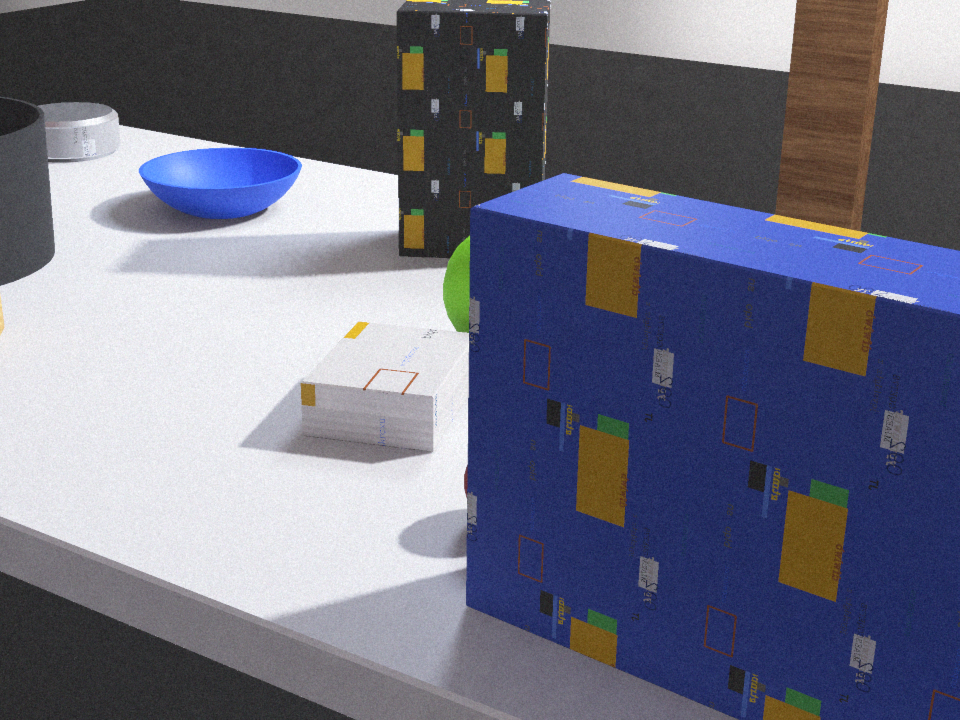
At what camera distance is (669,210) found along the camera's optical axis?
0.486 metres

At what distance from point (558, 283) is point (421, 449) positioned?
0.222 metres

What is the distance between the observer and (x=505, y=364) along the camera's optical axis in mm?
499

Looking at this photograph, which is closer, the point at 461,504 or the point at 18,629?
the point at 461,504

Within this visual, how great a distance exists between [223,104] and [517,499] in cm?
418.2

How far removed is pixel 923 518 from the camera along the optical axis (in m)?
0.419

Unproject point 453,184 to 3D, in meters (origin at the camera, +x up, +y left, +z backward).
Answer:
(0.118, 0.018, -0.932)

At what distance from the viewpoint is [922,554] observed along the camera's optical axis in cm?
42.3

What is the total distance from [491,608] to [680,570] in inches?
3.66

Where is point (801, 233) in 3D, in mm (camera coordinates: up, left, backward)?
(42, -108, -463)

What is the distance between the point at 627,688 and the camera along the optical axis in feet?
1.648

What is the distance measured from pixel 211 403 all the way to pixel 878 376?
1.337 ft

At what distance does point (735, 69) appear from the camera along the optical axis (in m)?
5.188

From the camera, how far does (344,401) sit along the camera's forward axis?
678mm

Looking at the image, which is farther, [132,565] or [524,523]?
[132,565]

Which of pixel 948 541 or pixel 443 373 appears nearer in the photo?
pixel 948 541

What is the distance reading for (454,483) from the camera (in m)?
0.647
